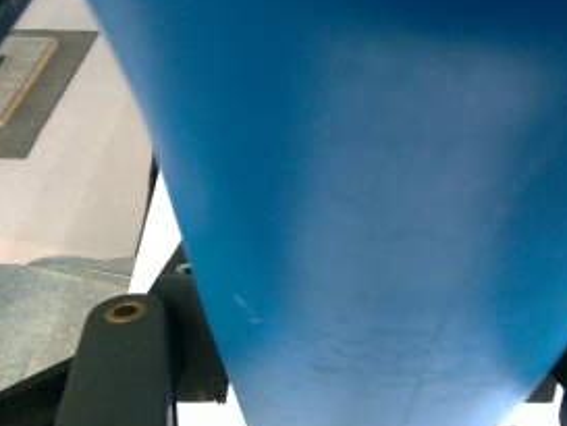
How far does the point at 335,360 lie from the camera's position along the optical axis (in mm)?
66

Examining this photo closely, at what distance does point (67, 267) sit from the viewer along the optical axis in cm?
35.6

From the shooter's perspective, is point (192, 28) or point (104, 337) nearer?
point (192, 28)

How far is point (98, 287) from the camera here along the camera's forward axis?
33.7 cm

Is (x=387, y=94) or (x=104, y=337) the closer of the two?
(x=387, y=94)

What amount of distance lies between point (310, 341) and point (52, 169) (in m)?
1.233

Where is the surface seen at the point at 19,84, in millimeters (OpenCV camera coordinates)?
(-751, -368, 1313)

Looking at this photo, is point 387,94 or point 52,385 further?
point 52,385

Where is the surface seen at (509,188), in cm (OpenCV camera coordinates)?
(2.2, -0.2, 4.2)

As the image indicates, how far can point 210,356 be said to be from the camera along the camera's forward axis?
0.263 ft

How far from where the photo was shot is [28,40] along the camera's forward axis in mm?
1450

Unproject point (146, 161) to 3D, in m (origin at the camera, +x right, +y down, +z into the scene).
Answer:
(-0.344, -0.131, 1.155)

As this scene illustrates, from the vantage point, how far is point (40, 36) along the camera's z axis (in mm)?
1485

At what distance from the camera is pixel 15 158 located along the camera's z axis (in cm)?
117.3

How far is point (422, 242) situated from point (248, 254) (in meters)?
0.020

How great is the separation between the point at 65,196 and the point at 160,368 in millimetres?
1147

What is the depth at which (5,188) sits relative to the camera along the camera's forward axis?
1.117m

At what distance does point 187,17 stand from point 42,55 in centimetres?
161.0

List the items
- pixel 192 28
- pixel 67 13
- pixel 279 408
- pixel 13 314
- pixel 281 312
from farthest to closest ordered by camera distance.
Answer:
pixel 67 13, pixel 13 314, pixel 279 408, pixel 281 312, pixel 192 28

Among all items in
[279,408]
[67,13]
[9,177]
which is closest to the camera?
[279,408]

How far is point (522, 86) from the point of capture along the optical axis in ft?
0.118

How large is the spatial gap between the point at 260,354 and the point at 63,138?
1298 mm

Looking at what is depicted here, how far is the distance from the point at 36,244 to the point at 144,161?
31.0 cm
